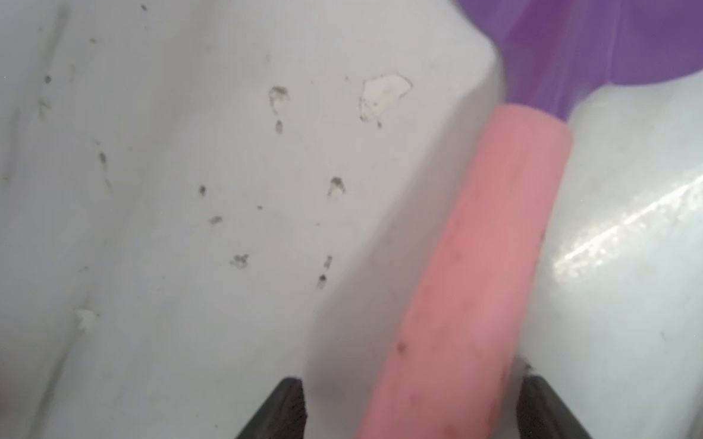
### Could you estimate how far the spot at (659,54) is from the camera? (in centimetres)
7.0 centimetres

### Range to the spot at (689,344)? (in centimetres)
8.5 centimetres

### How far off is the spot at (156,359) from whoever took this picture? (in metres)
0.117 metres

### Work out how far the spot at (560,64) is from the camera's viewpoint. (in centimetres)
7.3 centimetres

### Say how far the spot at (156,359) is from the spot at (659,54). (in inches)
5.4 inches

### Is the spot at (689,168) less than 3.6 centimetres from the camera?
nope

